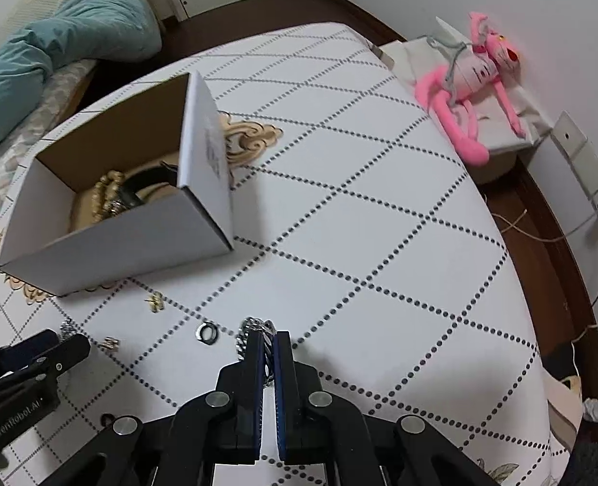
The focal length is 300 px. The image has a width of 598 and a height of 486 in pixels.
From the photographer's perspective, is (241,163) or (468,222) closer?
(468,222)

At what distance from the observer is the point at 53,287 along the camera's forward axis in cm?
18.1

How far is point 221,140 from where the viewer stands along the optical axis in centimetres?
21.5

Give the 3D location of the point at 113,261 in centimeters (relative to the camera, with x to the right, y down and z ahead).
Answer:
(-12.1, 1.0, 16.8)

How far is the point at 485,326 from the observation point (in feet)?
0.485

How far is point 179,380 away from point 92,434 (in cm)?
9.2

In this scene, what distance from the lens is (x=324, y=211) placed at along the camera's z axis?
196 millimetres

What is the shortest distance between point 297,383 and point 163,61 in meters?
1.755

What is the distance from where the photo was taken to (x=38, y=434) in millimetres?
139

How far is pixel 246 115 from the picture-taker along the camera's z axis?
0.828ft

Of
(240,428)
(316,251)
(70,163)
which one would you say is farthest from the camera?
(70,163)

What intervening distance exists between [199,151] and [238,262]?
7.4 cm

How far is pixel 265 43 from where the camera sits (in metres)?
0.320

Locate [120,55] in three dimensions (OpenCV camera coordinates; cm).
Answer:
(-60.6, -68.8, 76.6)

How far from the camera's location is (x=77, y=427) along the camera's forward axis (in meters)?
0.144

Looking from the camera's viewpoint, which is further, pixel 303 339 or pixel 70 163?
pixel 70 163

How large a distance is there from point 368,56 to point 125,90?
1.067 ft
